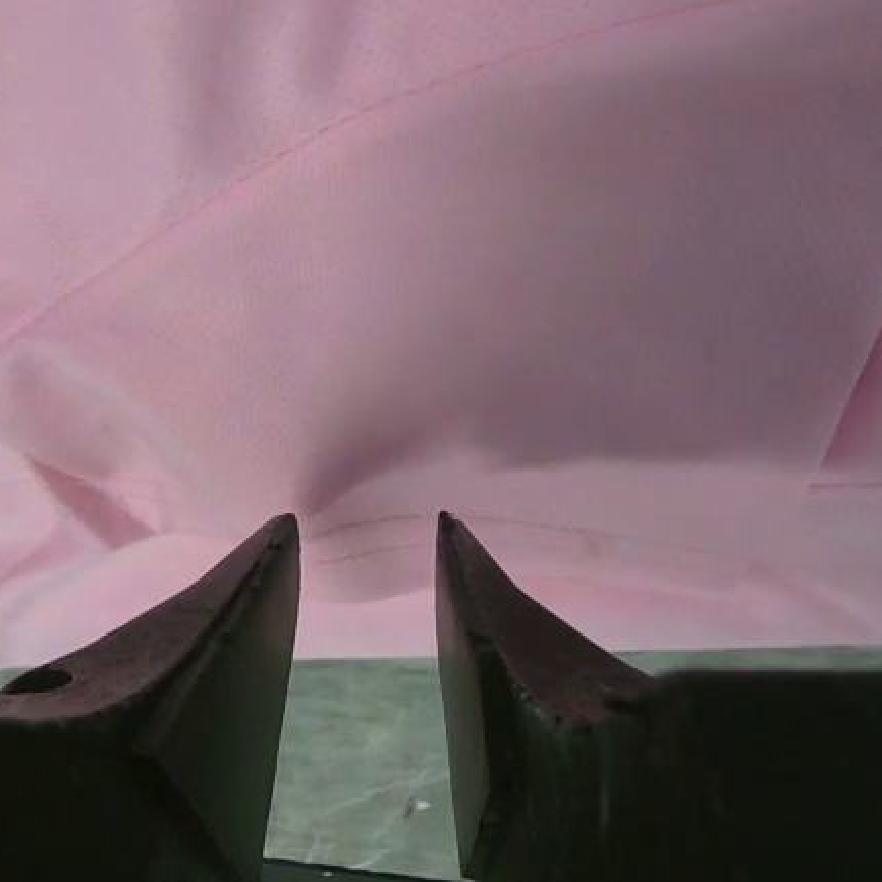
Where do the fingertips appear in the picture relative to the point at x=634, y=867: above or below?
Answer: above
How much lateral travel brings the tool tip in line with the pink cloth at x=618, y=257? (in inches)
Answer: right by 1.7 inches
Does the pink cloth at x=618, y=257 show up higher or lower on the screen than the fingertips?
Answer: higher
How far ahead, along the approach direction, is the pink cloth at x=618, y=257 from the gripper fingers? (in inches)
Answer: 1.3 inches
